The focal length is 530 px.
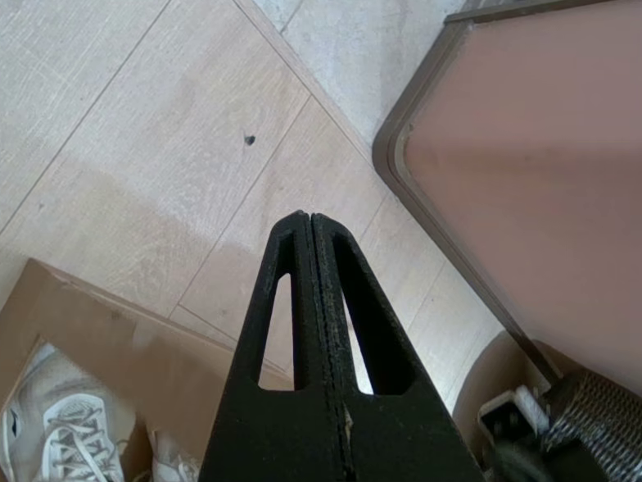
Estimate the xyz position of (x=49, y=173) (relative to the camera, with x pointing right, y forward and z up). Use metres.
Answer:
(-0.205, 0.379, 0.051)

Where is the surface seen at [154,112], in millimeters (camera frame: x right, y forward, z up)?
(-136, 419, 104)

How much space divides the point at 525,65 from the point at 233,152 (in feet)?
0.893

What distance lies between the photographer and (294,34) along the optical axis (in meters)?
0.478

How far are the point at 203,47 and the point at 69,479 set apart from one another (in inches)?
14.53

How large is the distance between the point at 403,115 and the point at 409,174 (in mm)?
61

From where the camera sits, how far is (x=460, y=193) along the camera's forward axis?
554 mm

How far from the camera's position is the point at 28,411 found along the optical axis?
0.383 m

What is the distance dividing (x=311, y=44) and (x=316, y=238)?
0.414m

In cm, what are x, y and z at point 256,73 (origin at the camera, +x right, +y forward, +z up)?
(-5.9, 46.7, 14.8)

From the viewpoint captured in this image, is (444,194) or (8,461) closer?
(8,461)

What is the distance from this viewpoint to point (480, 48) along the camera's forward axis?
21.30 inches

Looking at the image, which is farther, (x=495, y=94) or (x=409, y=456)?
(x=495, y=94)

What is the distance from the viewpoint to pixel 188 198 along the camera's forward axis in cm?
45.6

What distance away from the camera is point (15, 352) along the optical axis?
0.352m

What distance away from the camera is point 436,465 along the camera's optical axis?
0.074 m

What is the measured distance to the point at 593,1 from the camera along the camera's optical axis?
0.479 meters

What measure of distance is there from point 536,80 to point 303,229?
430mm

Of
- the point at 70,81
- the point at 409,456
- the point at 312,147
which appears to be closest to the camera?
the point at 409,456

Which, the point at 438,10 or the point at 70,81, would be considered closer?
the point at 70,81

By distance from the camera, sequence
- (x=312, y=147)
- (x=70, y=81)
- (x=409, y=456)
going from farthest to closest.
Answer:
(x=312, y=147)
(x=70, y=81)
(x=409, y=456)

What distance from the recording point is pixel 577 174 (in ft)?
1.456

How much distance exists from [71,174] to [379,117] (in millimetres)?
314
